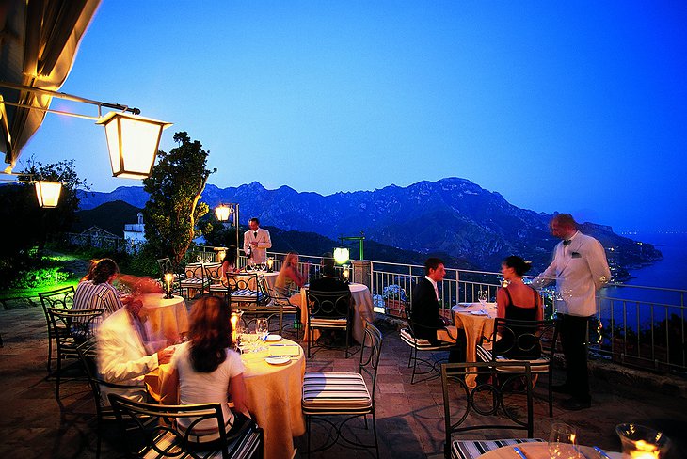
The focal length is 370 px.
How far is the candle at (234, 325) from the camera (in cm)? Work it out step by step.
Edge pixels: (233, 312), (233, 343)
Physical size ≈ 25.3 cm
Size in the image = 343 - 312 = 31 px
Distance = focal length · physical size / size in the image = 370 · 25.3 / 31 = 302.0 cm
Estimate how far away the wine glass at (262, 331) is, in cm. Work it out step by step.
Edge pixels: (261, 317), (262, 345)
Physical size ≈ 24.5 cm
Size in the image = √((262 - 261)² + (345 - 317)²) = 28 px
Distance = focal length · physical size / size in the image = 370 · 24.5 / 28 = 323.8 cm
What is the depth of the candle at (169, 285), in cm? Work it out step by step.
Edge pixels: (168, 272), (168, 298)
Physical size ≈ 38.9 cm
Size in the image = 298 - 272 = 26 px
Distance = focal length · physical size / size in the image = 370 · 38.9 / 26 = 553.6 cm
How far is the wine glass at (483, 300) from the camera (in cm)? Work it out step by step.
Edge pixels: (481, 289), (485, 312)
Physical size ≈ 34.3 cm
Size in the image = √((485 - 481)² + (312 - 289)²) = 23 px
Distance = focal length · physical size / size in the image = 370 · 34.3 / 23 = 551.8 cm
